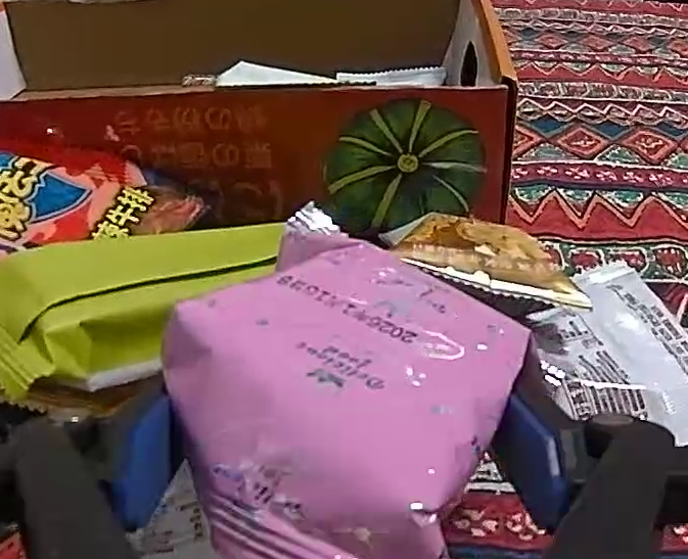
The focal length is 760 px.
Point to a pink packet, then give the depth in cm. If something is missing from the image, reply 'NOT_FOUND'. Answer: [340, 385], 11.6 centimetres
